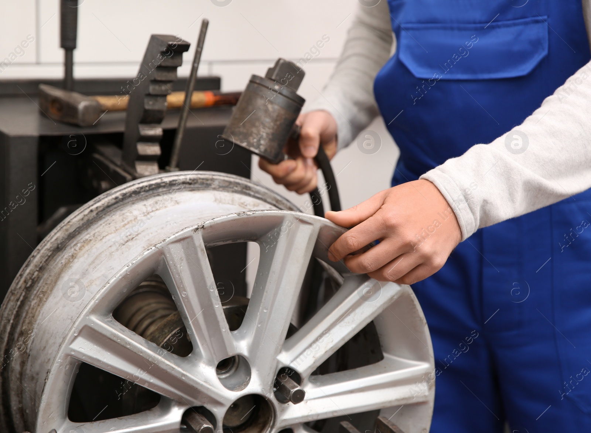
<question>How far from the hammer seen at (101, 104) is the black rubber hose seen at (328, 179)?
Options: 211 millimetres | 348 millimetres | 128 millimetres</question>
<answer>348 millimetres</answer>
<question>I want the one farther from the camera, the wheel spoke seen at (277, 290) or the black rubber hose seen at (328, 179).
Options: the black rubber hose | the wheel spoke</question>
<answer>the black rubber hose</answer>
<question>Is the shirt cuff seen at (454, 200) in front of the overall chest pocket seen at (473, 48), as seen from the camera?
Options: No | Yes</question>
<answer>Yes</answer>
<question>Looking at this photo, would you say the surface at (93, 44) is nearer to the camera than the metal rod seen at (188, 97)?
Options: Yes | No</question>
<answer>No</answer>
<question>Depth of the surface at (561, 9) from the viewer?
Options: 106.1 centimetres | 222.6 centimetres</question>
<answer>106.1 centimetres</answer>
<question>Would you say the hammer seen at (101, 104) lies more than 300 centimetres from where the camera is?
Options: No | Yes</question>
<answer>No</answer>
